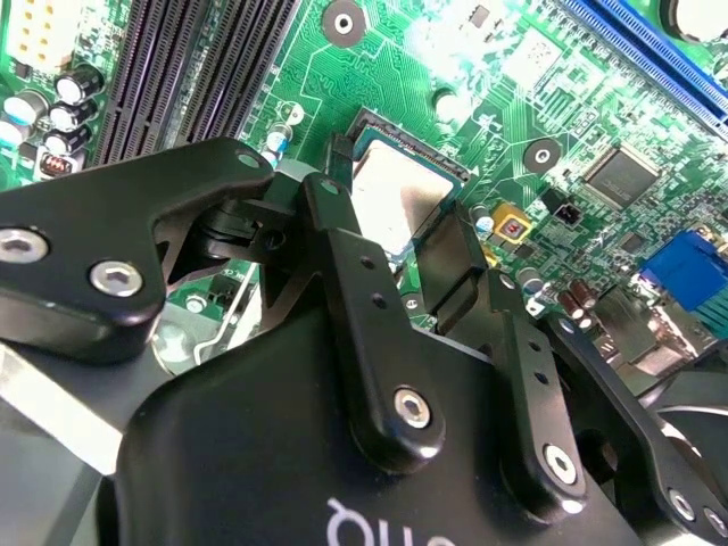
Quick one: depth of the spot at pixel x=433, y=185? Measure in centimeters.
14.9 cm
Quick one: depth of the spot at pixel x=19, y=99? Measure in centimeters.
12.5 cm
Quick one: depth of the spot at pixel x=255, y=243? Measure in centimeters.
10.9 cm
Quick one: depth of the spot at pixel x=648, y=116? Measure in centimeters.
14.0 cm
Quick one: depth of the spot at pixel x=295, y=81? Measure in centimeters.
13.2 cm
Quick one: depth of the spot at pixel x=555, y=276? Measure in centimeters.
17.9 cm
